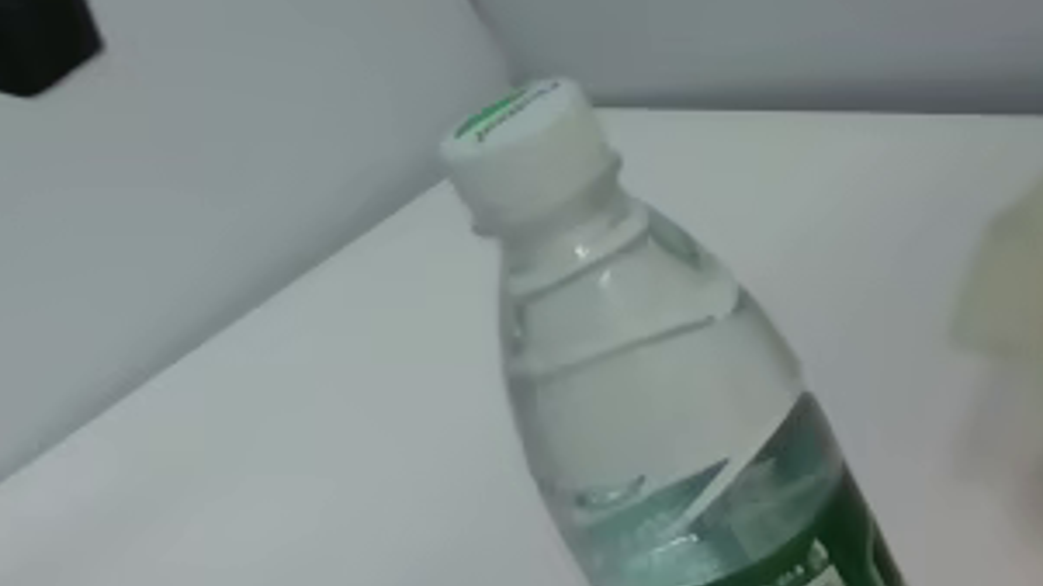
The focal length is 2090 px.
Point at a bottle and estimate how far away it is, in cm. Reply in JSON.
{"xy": [687, 469], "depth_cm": 41.2}
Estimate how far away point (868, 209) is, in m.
0.75
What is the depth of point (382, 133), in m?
1.05
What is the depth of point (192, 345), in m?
0.99
